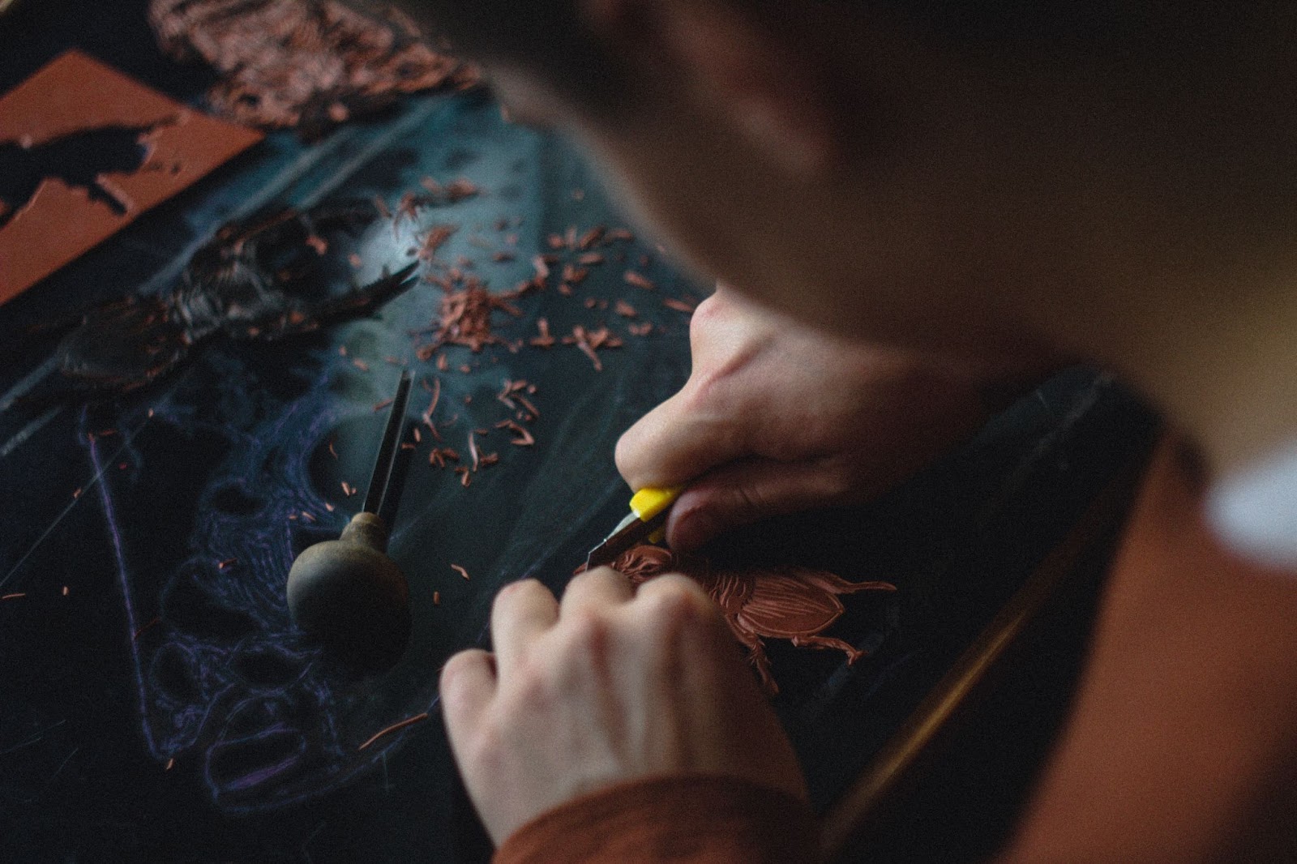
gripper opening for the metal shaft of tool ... 0.6 cm
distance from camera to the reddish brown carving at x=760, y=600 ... 31.2 cm
